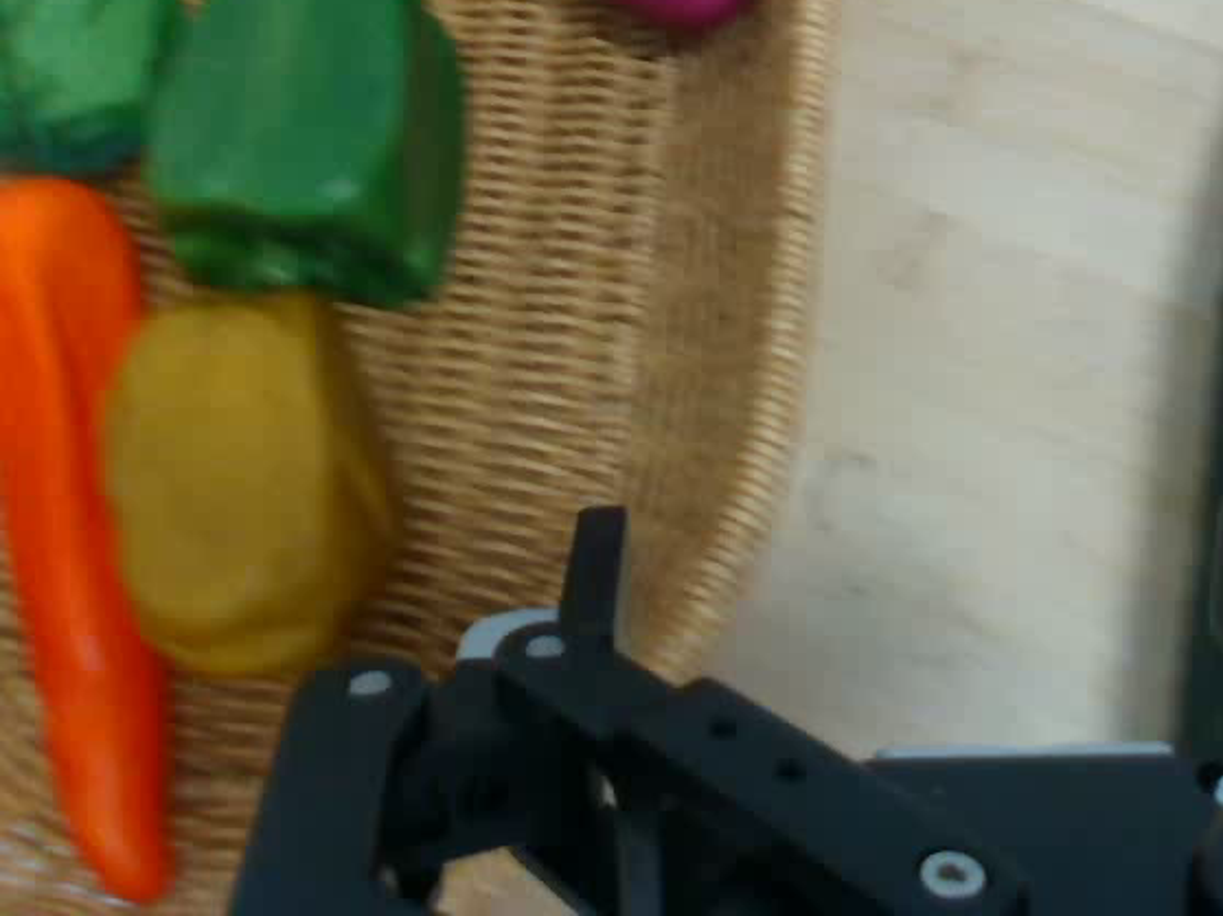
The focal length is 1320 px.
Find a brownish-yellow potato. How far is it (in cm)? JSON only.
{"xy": [250, 494], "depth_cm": 27.8}
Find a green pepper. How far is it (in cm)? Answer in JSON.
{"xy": [303, 169], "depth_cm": 28.9}
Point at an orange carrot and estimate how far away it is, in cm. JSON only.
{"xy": [71, 285], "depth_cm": 30.9}
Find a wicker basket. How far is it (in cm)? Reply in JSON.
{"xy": [610, 347], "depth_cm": 33.1}
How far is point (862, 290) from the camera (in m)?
0.338
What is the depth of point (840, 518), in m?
0.319
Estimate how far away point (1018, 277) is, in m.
0.335
